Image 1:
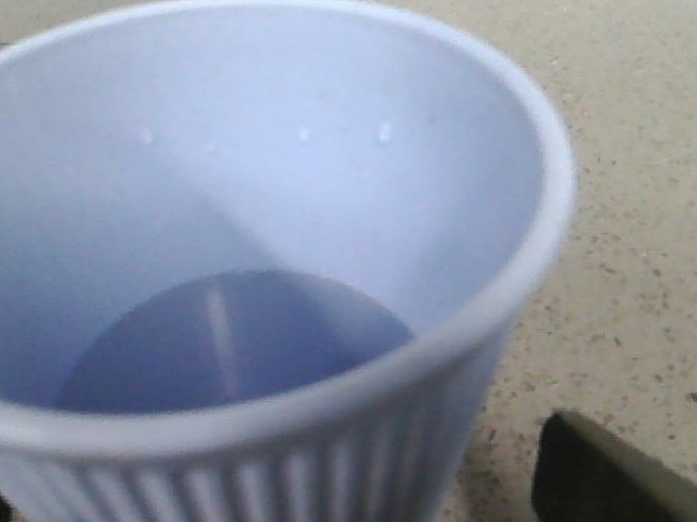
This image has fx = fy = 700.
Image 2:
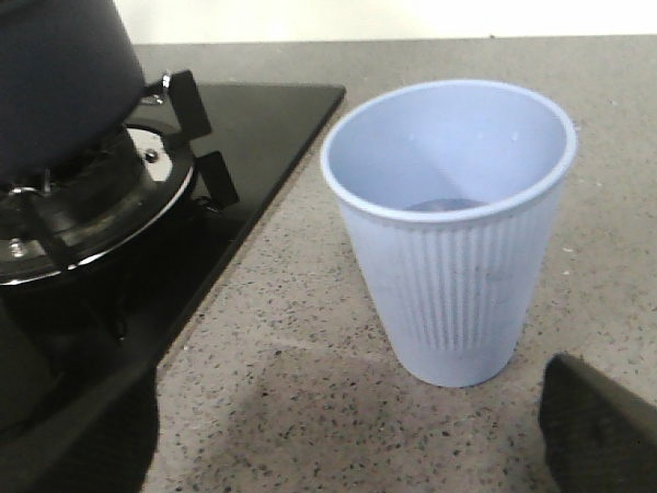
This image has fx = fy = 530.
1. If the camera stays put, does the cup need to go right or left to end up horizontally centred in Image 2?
left
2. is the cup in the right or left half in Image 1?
left
